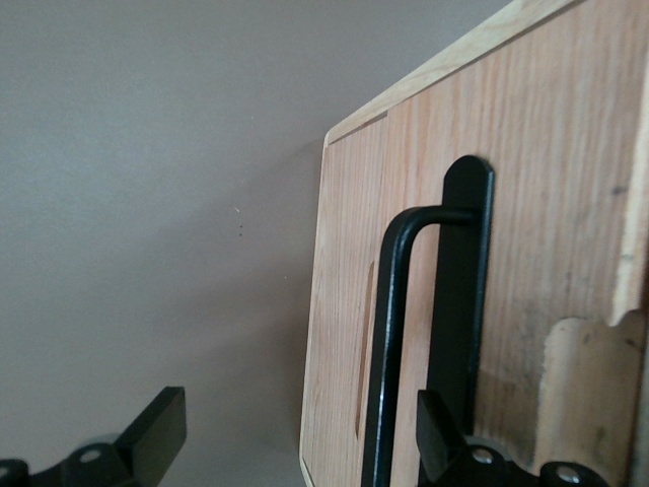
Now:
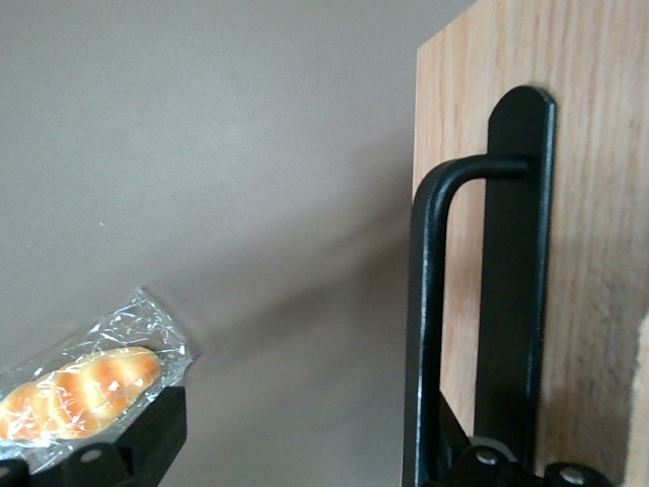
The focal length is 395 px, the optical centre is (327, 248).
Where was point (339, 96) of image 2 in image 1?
[54, 87]
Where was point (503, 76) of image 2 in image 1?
moved
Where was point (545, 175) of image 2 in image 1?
moved
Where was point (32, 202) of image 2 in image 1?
out of view
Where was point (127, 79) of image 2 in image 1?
out of view
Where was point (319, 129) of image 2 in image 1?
[26, 119]
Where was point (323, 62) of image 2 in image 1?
[35, 47]
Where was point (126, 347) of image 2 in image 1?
out of view
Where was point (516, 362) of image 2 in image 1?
moved
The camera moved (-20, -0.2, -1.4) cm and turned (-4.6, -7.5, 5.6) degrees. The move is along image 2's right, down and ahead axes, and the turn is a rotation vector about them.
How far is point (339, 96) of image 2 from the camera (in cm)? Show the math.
Same point in image 1: (54, 87)
Lens distortion: small
Without the rotation = (54, 87) rotated by (4.6, 7.5, -5.6) degrees = (102, 88)
Parallax in x = 102 - 339 = -237 px
Pixels from centre = 102 - 327 = -225 px
Depth = (focal length * move right - pixels from centre * move ahead) / parallax = (395 * (-20) - (-225) * (-1.4)) / (-237) = (-7900 - 315) / (-237) = -8215 / (-237) = 34.7 cm
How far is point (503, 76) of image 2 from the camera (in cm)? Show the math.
Same point in image 1: it moved, so can't triangulate
Depth by eye: about 13.2 cm
